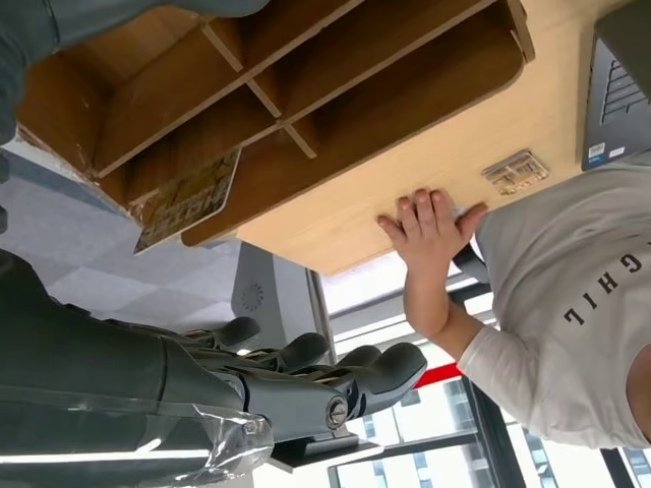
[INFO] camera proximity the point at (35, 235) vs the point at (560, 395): point at (560, 395)
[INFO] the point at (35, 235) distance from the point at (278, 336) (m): 1.15
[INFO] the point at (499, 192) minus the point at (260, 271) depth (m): -0.87
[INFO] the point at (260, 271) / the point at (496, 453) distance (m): 2.64
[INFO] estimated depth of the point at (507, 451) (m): 3.14
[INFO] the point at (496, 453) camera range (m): 3.15
